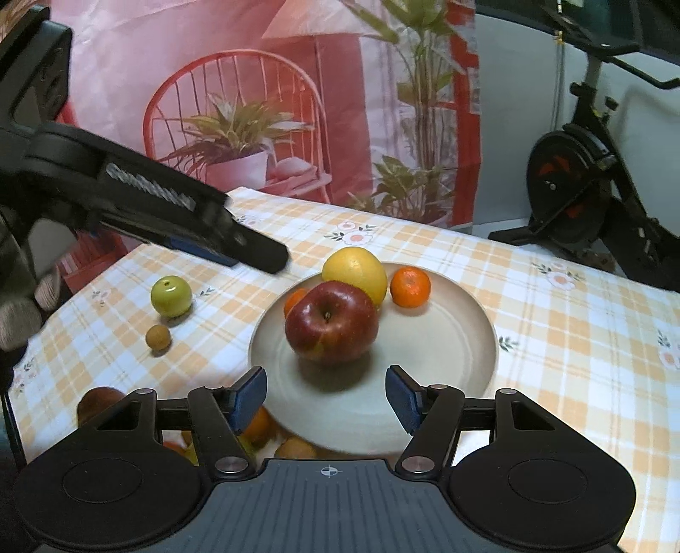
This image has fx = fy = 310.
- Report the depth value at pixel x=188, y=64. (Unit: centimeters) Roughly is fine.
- The distance from the camera to pixel x=188, y=64 is 48 centimeters.
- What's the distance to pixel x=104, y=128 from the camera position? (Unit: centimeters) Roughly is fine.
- Measured from the camera, pixel x=104, y=128 is 48 centimeters away.
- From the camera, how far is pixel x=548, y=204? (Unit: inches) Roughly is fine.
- The distance from the camera to pixel x=548, y=204 is 40 inches.
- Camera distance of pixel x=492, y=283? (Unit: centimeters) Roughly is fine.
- Pixel x=492, y=283 appears at a camera distance of 31 centimeters.
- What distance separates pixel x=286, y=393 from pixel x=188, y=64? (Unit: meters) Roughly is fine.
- A straight line from pixel x=286, y=393 to pixel x=188, y=64 would be 0.65 meters long.
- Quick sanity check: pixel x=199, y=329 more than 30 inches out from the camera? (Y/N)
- N
